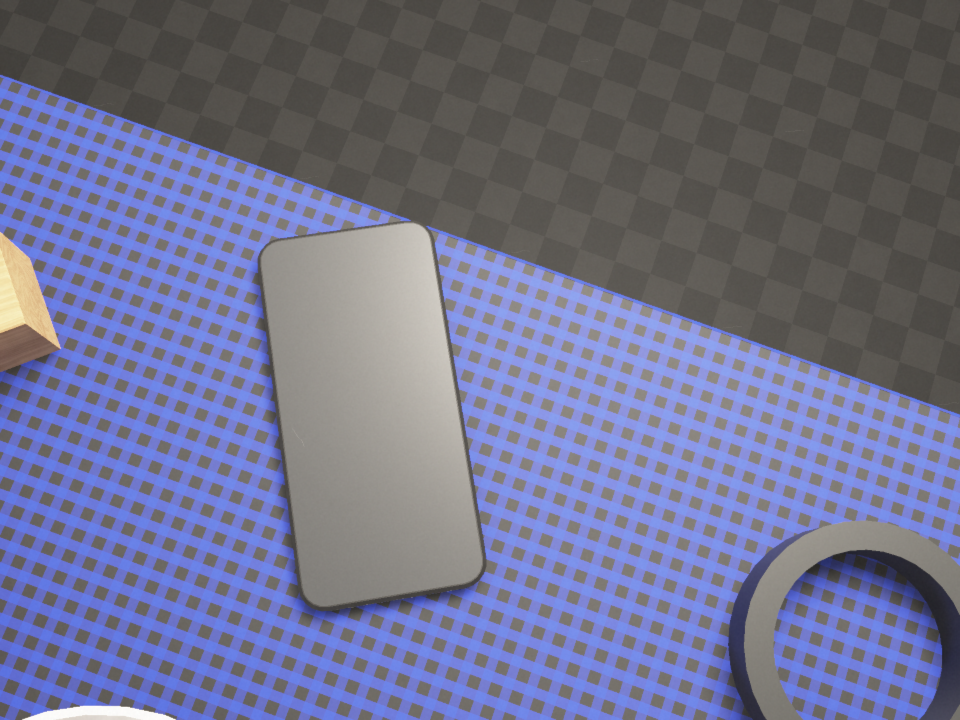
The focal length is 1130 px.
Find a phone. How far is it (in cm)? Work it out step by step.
Pixel: (369, 416)
Opposite edges: (337, 230), (396, 599)
Span in the image = sqrt((396 - 337)^2 + (599 - 230)^2) = 374 px
Physical span ≈ 15.6 cm
Distance = focal length * physical span / span in the image = 1130 * 15.6 / 374 = 47.1 cm
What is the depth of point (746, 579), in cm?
45.8
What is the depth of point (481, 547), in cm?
45.0
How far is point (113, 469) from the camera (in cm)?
46.0
